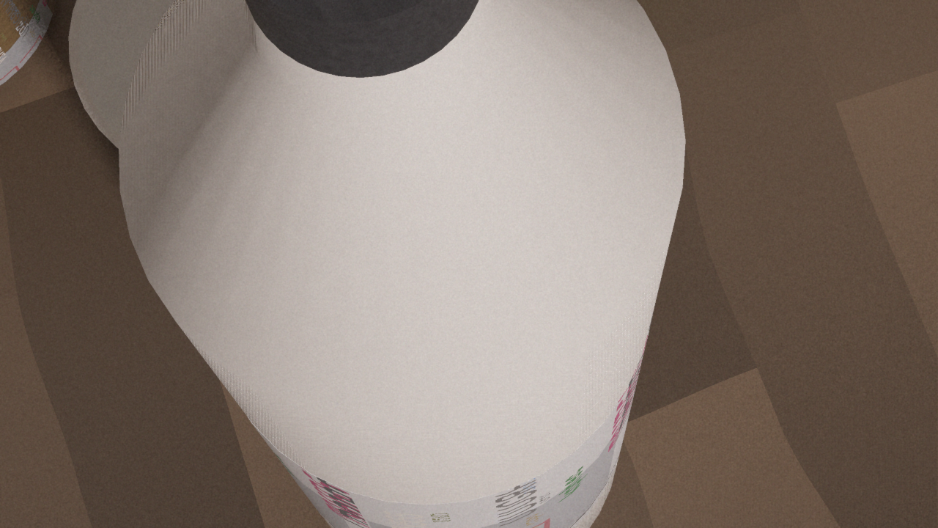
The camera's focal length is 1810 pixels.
Say how far the spot at (420, 119) is from the spot at (226, 504). Give it in millimetres. A rough figure will do. -> 292
Say how far the spot at (223, 504) is from the spot at (718, 483). Give it in millimetres. A rough figure will do. -> 137
Say how far the spot at (407, 202) is from the spot at (640, 214). Give it in millimetres. A rough figure will do. -> 45
What depth would a depth sensor at the camera report for the spot at (640, 214)? Give it in millimetres. A rough figure will do. -> 266
Which is the closer of the two, the spot at (407, 202) or the spot at (223, 504)? -> spot at (407, 202)
